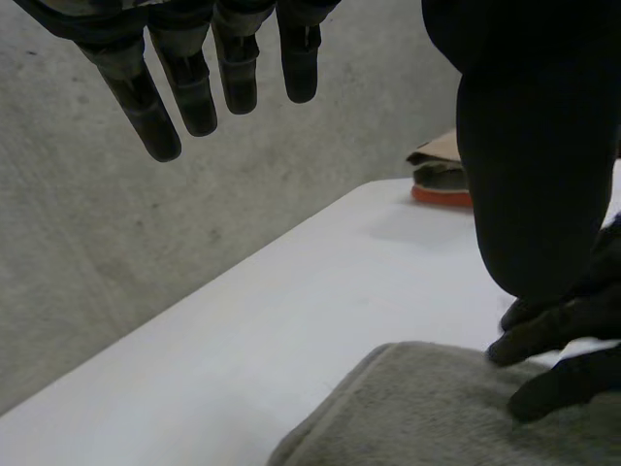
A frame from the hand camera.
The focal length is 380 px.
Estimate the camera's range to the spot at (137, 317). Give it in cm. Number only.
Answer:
62.9
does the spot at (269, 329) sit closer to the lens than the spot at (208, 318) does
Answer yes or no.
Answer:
Yes.
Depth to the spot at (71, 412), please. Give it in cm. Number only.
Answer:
46.1
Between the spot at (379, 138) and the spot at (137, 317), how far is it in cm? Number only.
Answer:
72.9
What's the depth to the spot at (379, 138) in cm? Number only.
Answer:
101.7
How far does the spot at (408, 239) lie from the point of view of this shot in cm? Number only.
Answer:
58.1
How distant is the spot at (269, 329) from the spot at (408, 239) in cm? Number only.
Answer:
25.2
